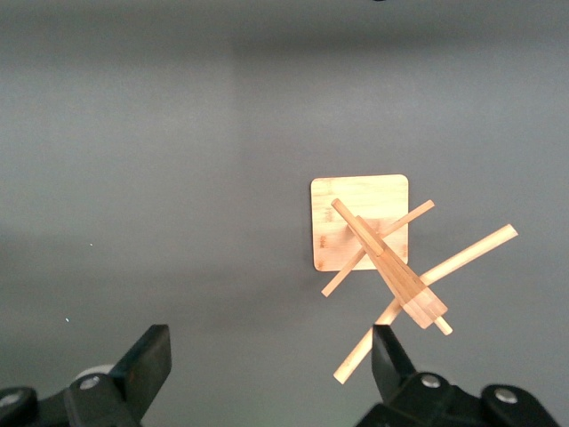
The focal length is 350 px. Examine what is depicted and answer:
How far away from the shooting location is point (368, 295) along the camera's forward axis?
2.016ft

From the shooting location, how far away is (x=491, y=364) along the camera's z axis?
0.625 metres

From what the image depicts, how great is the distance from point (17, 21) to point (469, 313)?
91.9 cm

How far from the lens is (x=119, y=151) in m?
0.591

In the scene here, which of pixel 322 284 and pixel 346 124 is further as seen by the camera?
pixel 322 284

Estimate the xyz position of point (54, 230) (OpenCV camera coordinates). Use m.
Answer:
(-0.421, 0.029, 0.617)

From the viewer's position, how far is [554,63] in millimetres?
544

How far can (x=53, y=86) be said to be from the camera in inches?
22.76

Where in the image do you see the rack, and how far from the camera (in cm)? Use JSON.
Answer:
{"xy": [360, 233], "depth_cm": 35.8}

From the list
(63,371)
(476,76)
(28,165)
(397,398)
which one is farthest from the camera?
(63,371)

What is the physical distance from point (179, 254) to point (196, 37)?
1.207 feet

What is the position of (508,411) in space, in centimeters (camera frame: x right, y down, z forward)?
(5.8, 5.2, 9.0)

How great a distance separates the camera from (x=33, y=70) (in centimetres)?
57.6

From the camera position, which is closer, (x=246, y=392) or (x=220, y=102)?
(x=220, y=102)

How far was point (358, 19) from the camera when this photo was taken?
54.4cm

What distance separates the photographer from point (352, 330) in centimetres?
62.6

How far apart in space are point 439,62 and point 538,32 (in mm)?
156

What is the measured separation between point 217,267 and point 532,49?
630 mm
